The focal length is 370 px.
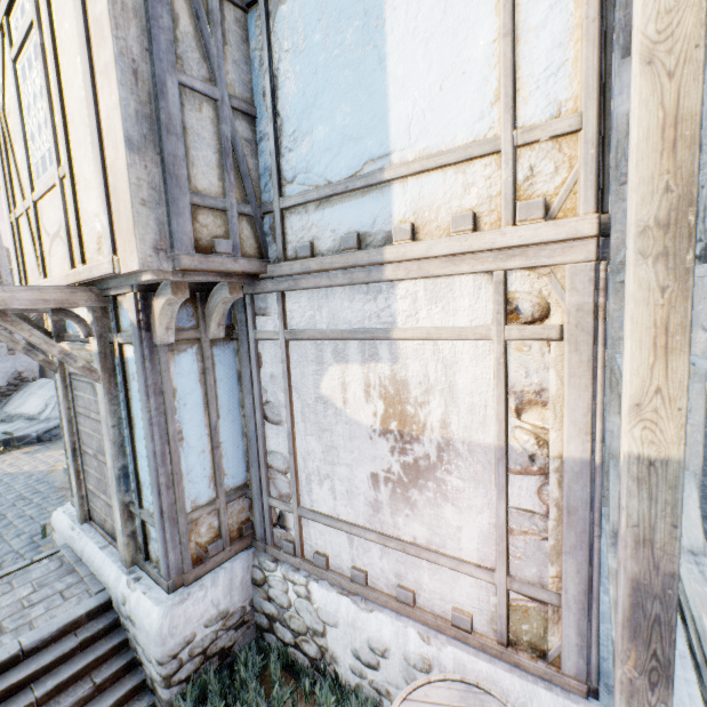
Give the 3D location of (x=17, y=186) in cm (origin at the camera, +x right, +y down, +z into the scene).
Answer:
(-413, -206, 444)

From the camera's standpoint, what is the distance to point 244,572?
156 inches

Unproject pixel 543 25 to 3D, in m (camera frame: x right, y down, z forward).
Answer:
(1.11, -1.92, 2.12)

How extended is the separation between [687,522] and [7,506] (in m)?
11.2

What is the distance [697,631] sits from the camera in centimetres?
305

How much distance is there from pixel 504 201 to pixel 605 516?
4022mm

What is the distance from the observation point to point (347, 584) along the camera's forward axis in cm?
347

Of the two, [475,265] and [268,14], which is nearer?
[475,265]

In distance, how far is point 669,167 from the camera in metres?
1.77

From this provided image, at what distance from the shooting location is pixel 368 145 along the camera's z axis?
9.24ft

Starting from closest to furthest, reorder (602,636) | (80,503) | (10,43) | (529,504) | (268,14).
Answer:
(529,504) → (602,636) → (268,14) → (10,43) → (80,503)

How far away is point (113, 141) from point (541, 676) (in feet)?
16.2

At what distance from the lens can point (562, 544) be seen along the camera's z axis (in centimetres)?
242

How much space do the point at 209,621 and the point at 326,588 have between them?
1.23m

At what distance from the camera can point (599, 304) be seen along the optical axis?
214cm

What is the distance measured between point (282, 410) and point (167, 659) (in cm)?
242

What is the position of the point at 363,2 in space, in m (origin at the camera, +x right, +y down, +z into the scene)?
(0.08, -2.60, 2.68)

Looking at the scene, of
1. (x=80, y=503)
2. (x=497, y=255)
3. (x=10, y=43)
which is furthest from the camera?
(x=80, y=503)

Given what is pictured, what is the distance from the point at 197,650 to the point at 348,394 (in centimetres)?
291

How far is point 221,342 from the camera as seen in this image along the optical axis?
3.85 metres

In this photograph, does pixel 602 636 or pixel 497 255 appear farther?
pixel 602 636

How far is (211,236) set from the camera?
10.1ft

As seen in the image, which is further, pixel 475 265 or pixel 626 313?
pixel 475 265
